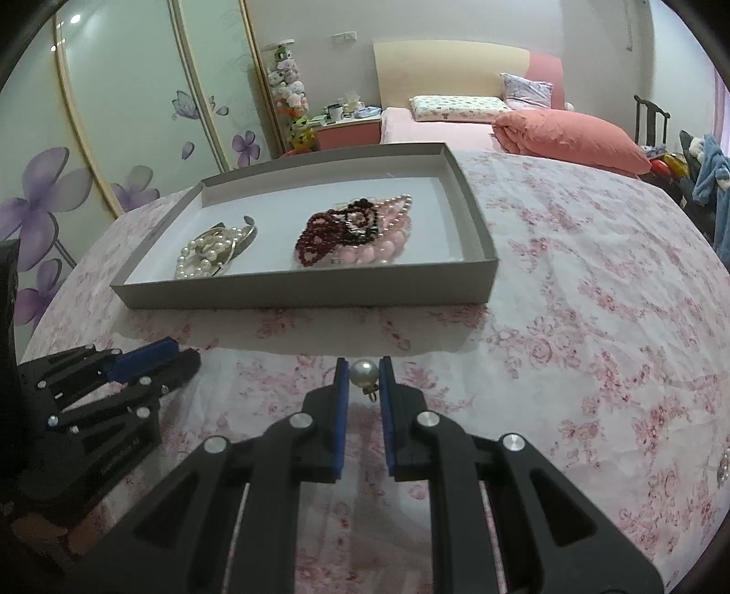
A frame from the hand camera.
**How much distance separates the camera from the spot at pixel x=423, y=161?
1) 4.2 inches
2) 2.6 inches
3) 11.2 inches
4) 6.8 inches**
3

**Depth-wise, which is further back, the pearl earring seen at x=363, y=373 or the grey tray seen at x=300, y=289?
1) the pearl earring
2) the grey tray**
2

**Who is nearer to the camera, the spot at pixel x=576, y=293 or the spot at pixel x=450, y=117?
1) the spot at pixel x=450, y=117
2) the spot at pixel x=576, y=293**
2

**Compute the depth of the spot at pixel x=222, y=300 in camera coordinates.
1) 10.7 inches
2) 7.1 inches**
2

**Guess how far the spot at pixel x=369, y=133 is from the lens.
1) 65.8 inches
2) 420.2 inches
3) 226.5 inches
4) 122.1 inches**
1

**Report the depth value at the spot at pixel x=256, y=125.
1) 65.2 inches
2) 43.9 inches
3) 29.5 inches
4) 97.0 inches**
1

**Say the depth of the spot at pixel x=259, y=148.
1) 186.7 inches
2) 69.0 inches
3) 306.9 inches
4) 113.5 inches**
2

